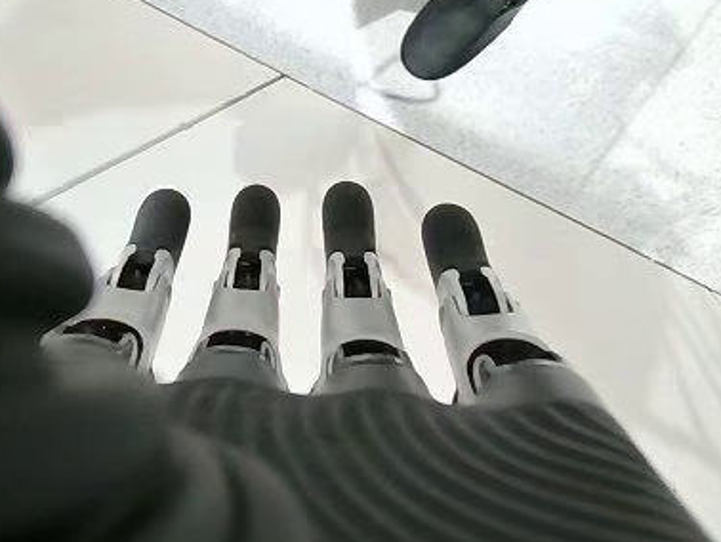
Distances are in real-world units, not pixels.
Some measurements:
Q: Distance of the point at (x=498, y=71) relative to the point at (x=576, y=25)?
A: Approximately 0.071 meters.
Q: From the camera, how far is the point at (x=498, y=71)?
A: Approximately 0.534 meters.
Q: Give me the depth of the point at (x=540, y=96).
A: Approximately 0.540 meters.
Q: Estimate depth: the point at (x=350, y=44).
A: Approximately 0.519 meters.
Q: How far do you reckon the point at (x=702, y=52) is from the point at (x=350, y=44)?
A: Approximately 0.294 meters.
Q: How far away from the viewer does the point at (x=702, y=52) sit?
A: Approximately 0.513 meters.
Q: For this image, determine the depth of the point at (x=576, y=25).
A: Approximately 0.513 meters.
